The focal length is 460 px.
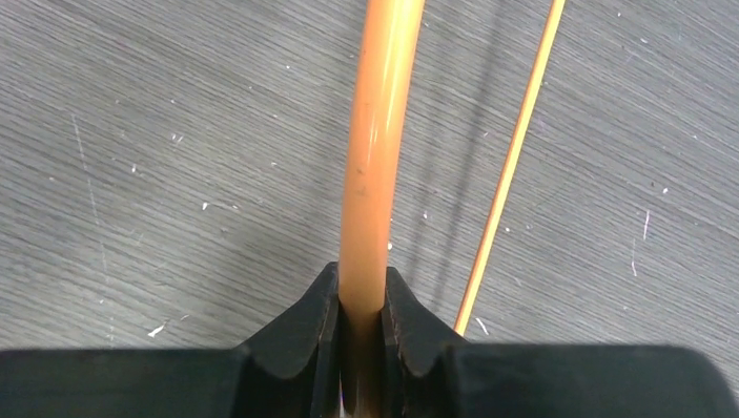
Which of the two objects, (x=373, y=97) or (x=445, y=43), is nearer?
(x=373, y=97)

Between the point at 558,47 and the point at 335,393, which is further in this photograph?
the point at 558,47

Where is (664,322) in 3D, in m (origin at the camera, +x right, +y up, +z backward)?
(0.162, -0.063, -0.245)

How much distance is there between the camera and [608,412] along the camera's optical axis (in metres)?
0.031

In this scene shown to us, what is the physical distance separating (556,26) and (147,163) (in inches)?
9.00

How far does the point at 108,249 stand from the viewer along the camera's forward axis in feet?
0.635

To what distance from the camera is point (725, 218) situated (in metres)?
0.265

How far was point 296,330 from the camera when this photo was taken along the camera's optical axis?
0.089 m

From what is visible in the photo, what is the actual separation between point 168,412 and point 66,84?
0.219 metres

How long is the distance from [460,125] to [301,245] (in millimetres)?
103

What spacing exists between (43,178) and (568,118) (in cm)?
25.9

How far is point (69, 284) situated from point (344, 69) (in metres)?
0.157

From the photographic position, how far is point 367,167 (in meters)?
0.096

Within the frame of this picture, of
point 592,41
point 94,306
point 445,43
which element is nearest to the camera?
point 94,306

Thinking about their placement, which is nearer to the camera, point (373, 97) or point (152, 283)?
point (373, 97)

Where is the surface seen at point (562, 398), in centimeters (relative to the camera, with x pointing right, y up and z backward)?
(1.4, -1.3, -3.2)

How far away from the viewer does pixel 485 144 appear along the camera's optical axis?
239 millimetres

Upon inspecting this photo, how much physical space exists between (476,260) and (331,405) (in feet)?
0.484

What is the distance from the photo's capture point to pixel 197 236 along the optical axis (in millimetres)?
202

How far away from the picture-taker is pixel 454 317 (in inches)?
8.70

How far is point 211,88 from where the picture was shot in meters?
0.214

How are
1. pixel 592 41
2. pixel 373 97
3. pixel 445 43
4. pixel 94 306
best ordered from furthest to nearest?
pixel 592 41, pixel 445 43, pixel 94 306, pixel 373 97

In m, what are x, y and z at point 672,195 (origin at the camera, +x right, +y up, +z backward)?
(0.174, 0.007, -0.259)
